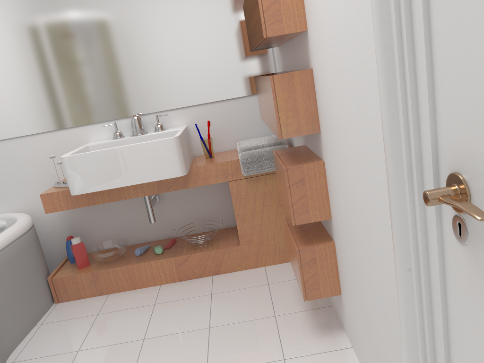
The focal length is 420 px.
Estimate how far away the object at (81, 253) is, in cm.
268.8
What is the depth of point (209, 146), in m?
2.616
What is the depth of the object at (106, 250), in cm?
274.9
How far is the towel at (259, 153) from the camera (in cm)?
261.5
